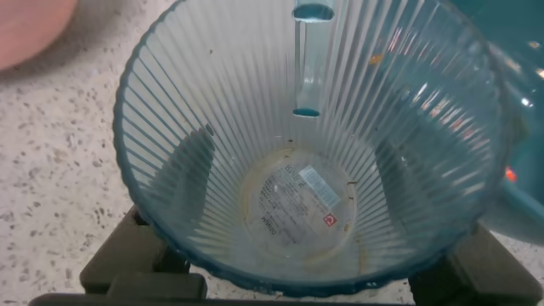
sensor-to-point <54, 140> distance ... 0.166 meters
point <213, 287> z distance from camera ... 0.158 meters
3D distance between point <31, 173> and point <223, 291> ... 0.130 meters
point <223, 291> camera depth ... 0.159 meters
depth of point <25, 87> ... 0.172 meters
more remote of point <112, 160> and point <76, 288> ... point <112, 160>
